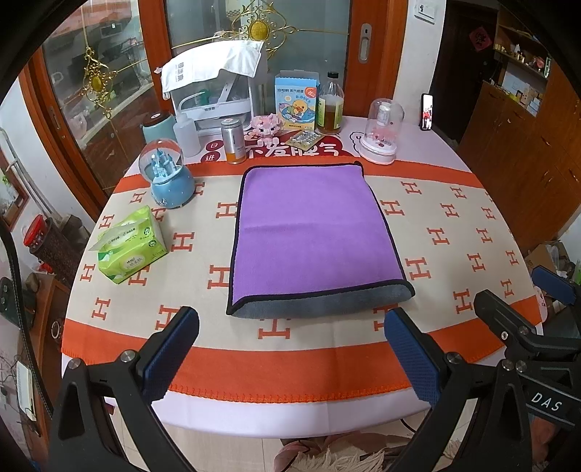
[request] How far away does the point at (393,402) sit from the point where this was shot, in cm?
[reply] 23.8 centimeters.
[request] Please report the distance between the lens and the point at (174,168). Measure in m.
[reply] 0.400 meters.
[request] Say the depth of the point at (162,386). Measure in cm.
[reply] 6.6 centimeters.
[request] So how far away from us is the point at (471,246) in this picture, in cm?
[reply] 38.6 centimeters.
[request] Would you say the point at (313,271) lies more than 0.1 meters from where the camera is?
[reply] Yes.
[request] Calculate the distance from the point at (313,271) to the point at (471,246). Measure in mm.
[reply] 381 millimeters.
